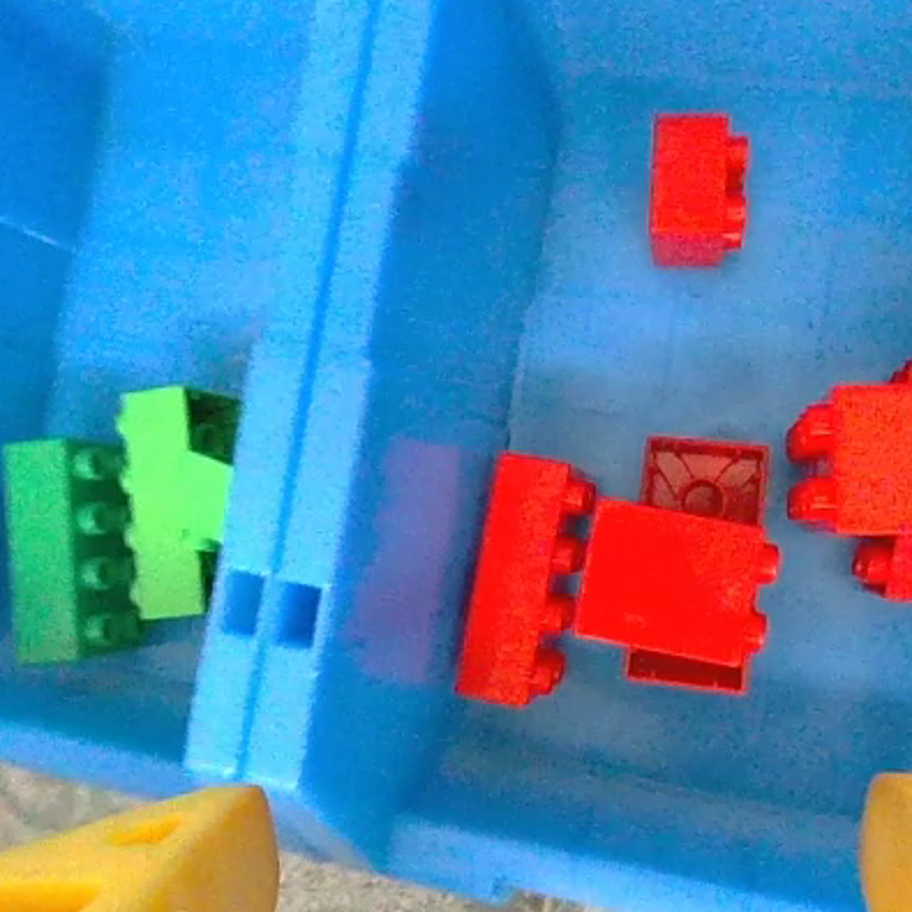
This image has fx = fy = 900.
Which of the red lego near (698, 199) or the green lego brick near (72, 564) would a wiper moving upward from the image's bottom border reach sooner? -> The green lego brick
If the arm must stay on the far side of the red lego near (698, 199) from the green lego brick near (72, 564), which side of the red lego near (698, 199) should it be on, left or right? -> Right
In a left-right mirrored copy of the photo, which side of the red lego near (698, 199) is the green lego brick near (72, 564) on, right or left? -> Right
